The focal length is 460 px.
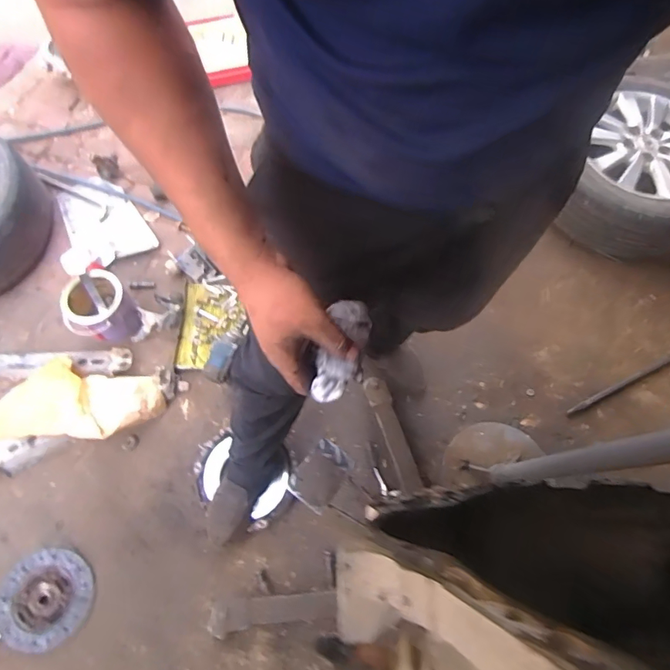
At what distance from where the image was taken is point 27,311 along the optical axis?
129.0 cm

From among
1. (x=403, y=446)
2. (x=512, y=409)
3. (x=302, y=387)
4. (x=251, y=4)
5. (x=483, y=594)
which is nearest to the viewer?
(x=483, y=594)

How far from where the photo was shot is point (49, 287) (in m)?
1.330

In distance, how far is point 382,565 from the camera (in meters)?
0.240

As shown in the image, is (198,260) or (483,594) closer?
(483,594)

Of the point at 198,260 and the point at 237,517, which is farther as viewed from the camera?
the point at 198,260

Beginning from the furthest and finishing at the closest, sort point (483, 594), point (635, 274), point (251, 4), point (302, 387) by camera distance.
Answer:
1. point (635, 274)
2. point (302, 387)
3. point (251, 4)
4. point (483, 594)

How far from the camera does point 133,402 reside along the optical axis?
1.134 meters

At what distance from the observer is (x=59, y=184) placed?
1.460 metres

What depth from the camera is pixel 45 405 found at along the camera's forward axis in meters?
1.144

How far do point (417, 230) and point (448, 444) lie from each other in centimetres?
84.1

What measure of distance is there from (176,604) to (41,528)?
375mm

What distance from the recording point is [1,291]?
1.278 m

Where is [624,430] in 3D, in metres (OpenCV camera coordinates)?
(0.767, 0.253, 1.222)

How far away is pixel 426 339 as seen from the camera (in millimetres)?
1308

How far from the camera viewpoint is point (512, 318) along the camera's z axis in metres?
1.362

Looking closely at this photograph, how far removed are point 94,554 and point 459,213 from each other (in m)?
1.106

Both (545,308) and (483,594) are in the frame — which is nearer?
(483,594)

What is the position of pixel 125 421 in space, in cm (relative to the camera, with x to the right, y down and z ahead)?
(-51.0, 20.9, 112.1)

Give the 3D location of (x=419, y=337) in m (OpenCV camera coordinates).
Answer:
(0.241, 0.006, 1.304)

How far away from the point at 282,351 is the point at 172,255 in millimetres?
1053

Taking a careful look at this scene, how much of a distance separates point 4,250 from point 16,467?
59.4 centimetres

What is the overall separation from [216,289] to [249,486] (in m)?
0.578
